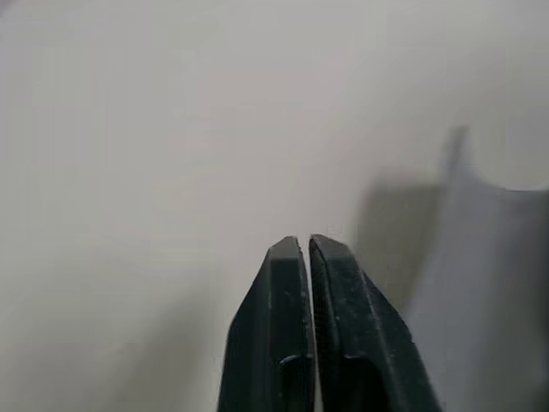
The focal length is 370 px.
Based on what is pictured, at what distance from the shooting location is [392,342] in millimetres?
61

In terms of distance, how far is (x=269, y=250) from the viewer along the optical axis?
0.275 ft

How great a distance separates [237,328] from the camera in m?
0.066

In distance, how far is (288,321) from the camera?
0.208 feet

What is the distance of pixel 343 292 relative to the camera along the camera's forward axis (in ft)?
0.224

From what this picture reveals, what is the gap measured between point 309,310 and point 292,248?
0.021 metres

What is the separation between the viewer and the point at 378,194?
176 millimetres

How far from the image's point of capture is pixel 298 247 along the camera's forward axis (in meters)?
0.086

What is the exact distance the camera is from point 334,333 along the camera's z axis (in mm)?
61

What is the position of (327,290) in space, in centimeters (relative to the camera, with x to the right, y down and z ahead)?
(1.0, 1.6, 6.9)

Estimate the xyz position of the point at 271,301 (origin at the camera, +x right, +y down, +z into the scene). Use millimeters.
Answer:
(-1, 18, 67)

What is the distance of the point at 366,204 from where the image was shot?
0.175 meters

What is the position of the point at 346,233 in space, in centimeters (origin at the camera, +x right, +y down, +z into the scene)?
(3.4, 1.3, 17.0)
